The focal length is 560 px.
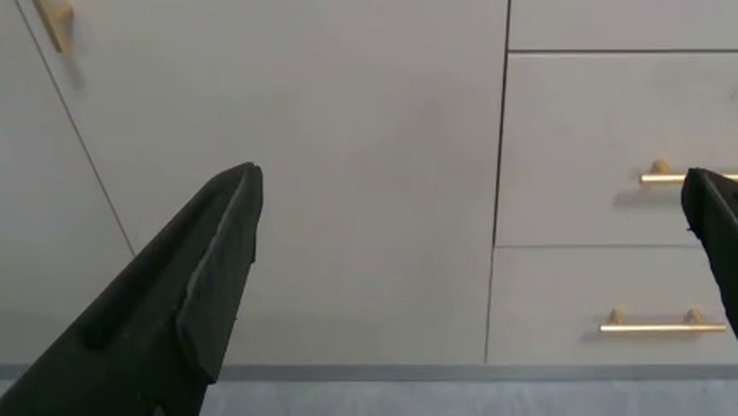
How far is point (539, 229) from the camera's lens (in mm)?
521

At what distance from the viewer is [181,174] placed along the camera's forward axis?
20.62 inches

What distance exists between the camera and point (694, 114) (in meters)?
0.430

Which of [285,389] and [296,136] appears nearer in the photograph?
[296,136]

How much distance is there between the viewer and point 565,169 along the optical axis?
47.5cm

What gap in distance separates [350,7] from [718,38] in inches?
10.89

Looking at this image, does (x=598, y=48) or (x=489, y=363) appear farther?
(x=489, y=363)

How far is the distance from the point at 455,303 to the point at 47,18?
0.438m

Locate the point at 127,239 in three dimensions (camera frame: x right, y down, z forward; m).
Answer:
(-0.237, 0.031, 0.585)

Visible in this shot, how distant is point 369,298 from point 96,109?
0.311m

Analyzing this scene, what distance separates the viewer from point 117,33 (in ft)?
1.450

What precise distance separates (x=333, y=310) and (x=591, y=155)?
32.1cm

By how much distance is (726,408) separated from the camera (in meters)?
0.689

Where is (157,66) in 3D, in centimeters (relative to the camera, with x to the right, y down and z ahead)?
(-16.4, -11.1, 45.6)

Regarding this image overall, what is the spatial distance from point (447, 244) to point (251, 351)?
29.2cm

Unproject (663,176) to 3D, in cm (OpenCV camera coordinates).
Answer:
(25.2, -2.7, 45.2)

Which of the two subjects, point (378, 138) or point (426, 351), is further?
point (426, 351)

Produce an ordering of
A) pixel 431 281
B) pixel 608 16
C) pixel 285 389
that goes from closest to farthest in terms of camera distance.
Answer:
1. pixel 608 16
2. pixel 431 281
3. pixel 285 389

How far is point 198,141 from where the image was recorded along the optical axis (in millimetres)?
498

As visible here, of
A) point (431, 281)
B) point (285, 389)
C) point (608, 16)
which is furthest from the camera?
point (285, 389)

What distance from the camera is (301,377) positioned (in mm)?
855

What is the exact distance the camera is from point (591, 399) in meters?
0.724

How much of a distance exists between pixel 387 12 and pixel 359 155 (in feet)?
0.423
